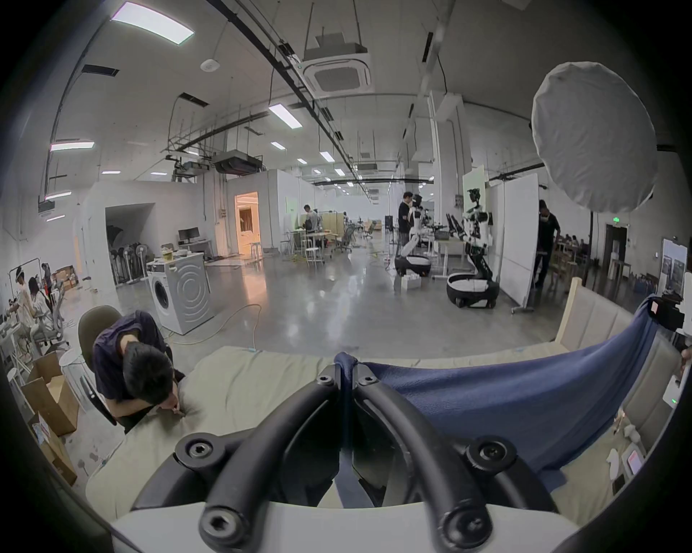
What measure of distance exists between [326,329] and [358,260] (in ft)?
11.155

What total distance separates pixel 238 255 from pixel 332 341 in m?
6.092

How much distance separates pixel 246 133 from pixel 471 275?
289.62 inches

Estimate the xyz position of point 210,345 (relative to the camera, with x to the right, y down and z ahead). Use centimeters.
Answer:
(-137.6, 69.2, 172.0)

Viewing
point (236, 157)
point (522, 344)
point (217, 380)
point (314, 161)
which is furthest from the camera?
point (314, 161)

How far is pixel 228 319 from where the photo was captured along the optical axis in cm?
232.2

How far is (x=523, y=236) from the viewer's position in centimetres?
205.6

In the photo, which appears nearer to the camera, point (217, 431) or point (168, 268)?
point (217, 431)

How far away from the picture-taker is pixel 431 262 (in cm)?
373.6

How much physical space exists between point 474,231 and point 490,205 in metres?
1.565

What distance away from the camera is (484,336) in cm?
174.3

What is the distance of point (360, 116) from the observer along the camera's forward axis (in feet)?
17.525

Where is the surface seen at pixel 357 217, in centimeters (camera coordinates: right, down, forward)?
(37.8, -205.4, 680.1)

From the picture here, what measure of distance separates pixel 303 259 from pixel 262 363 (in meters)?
5.038

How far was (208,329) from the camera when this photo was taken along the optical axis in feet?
6.646

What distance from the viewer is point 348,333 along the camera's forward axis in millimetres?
2042

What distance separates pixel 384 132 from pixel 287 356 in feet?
25.536

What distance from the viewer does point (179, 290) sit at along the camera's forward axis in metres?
1.760

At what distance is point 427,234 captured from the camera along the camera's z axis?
3.713 m

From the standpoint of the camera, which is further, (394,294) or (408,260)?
(408,260)

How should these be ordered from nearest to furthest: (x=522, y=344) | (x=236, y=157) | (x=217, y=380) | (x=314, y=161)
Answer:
(x=217, y=380) → (x=522, y=344) → (x=236, y=157) → (x=314, y=161)

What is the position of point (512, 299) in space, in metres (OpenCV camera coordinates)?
(2.513, 0.332, 2.430)

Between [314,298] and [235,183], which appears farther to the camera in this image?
[235,183]
